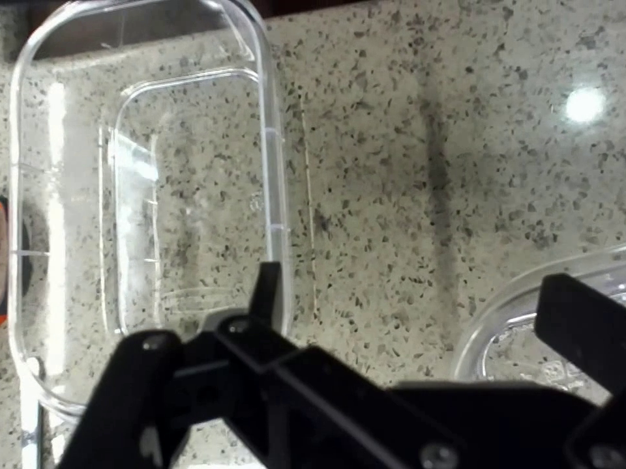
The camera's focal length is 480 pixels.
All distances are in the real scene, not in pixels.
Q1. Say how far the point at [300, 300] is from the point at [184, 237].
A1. 74 mm

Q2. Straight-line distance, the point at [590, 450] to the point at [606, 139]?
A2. 200 mm

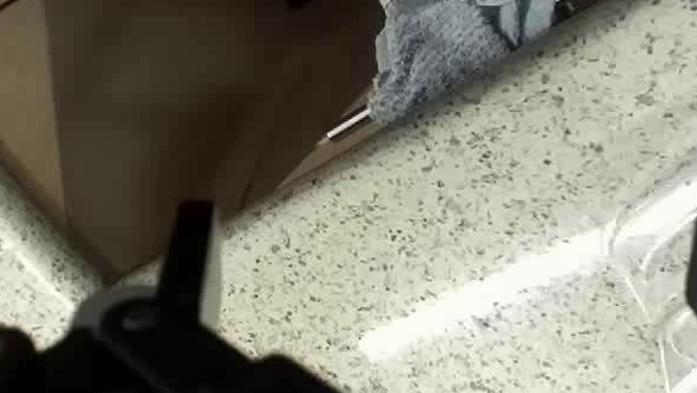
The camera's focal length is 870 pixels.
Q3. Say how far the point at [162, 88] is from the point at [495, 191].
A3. 411 mm

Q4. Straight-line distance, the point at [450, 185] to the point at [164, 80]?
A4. 404 mm

